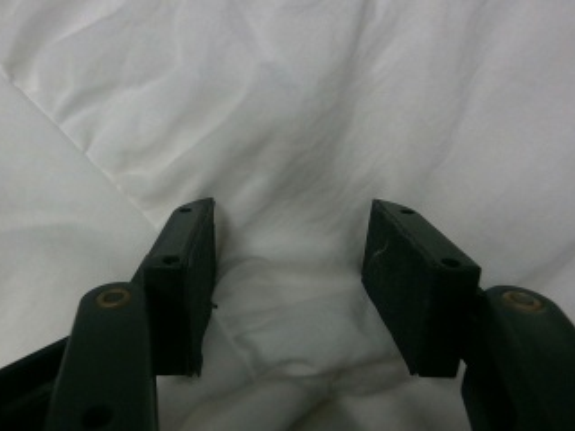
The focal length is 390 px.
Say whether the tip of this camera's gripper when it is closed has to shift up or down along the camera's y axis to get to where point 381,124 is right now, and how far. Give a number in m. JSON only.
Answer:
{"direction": "up", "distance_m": 0.037}

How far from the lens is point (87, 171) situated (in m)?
0.143

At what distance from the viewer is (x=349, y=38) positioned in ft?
0.442

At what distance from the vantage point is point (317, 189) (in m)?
0.131

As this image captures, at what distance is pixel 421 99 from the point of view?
13.2cm

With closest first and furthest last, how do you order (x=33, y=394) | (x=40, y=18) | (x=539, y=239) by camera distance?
(x=33, y=394) < (x=539, y=239) < (x=40, y=18)

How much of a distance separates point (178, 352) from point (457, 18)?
144 mm

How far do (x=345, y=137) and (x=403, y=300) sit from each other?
0.065m

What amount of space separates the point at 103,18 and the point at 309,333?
0.148m

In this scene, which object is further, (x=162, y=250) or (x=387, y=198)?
(x=387, y=198)

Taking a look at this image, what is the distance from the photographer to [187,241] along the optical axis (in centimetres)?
8.1

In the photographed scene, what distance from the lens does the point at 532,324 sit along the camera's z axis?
6.6 centimetres

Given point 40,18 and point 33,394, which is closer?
point 33,394

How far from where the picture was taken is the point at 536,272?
11.6cm

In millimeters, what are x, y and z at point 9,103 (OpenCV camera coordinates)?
(-119, -48, 157)

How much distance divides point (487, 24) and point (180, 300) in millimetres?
146

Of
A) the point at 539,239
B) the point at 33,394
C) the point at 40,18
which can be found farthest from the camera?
the point at 40,18

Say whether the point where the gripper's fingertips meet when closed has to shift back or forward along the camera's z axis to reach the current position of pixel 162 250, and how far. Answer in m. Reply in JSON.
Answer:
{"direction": "back", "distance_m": 0.035}

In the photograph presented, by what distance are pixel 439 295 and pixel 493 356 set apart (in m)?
0.013

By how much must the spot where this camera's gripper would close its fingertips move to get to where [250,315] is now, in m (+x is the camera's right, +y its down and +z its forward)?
(-0.010, 0.024, 0.005)

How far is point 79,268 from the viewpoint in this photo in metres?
0.127

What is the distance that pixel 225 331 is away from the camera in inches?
4.54

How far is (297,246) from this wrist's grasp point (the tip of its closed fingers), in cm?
1.6

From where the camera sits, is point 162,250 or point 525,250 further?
point 525,250

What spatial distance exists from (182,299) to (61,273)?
78mm

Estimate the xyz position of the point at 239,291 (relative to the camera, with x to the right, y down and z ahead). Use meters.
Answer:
(-0.015, 0.024, 0.123)

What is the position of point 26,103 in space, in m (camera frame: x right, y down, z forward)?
(-0.112, -0.048, 0.157)
